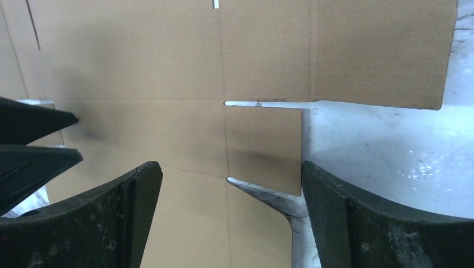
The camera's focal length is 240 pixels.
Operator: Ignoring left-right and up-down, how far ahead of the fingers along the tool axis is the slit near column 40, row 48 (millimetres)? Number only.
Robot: 188
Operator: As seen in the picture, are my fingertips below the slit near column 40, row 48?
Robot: yes
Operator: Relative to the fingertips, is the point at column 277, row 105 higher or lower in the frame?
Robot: higher
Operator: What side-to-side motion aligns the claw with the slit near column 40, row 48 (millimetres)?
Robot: left by 236
